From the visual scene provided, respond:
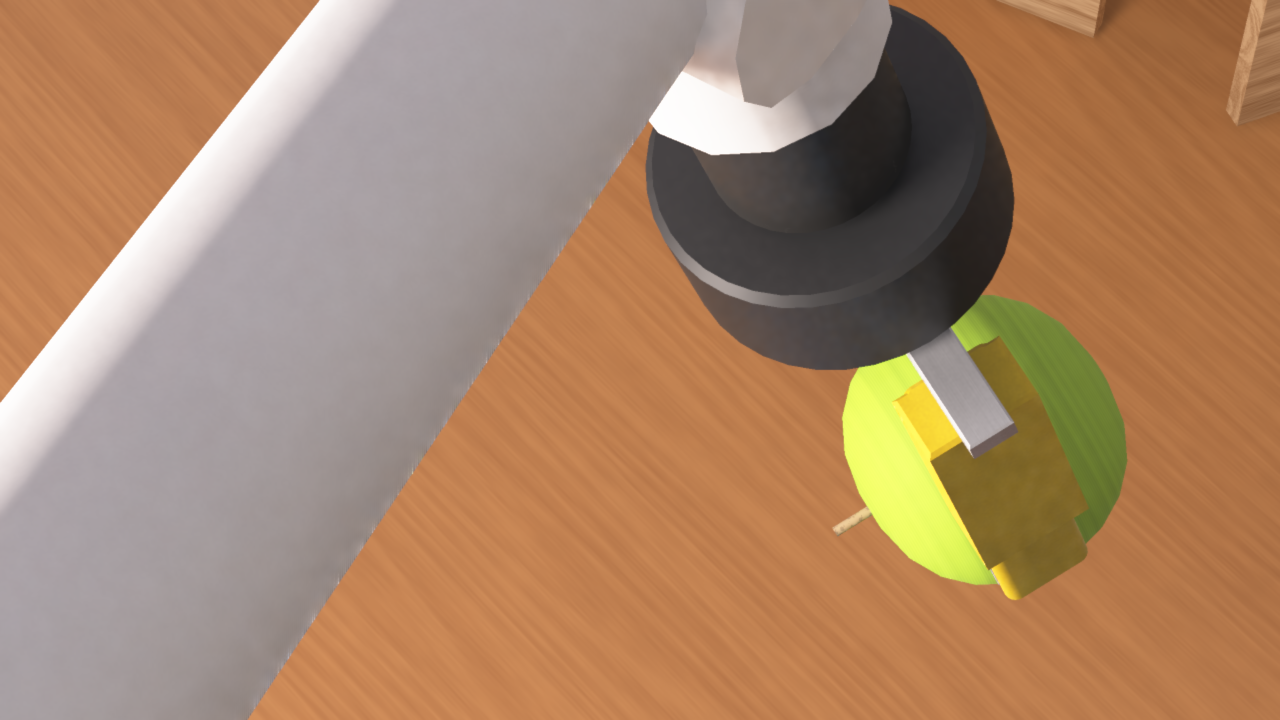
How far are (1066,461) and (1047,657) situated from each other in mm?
1179

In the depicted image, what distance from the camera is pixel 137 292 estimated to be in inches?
19.17

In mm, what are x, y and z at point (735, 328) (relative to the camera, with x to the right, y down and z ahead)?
(20, -7, 713)

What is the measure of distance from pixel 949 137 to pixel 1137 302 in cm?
136.9

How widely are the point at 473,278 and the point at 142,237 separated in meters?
0.049

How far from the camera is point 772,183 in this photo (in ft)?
2.194

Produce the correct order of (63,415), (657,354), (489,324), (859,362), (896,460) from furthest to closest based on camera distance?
1. (657,354)
2. (896,460)
3. (859,362)
4. (489,324)
5. (63,415)

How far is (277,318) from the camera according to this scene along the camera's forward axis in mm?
483

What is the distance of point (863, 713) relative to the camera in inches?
74.09

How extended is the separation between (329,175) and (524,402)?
4.914 ft

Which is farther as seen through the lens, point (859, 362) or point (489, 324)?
point (859, 362)

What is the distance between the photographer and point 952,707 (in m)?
1.884

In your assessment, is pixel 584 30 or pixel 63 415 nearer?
pixel 63 415

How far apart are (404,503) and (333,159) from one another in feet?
4.796

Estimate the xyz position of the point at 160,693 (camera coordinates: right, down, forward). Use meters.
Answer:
(-0.063, 0.044, 0.452)

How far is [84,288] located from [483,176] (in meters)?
1.559

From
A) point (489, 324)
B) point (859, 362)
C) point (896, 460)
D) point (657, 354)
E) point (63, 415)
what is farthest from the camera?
point (657, 354)

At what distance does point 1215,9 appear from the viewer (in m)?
2.168

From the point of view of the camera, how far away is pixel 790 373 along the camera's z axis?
6.592ft

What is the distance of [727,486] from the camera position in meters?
1.965

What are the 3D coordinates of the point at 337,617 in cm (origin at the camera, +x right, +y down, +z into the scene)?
(-16.9, 14.4, 191.5)

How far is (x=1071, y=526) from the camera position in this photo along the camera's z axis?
79.6cm
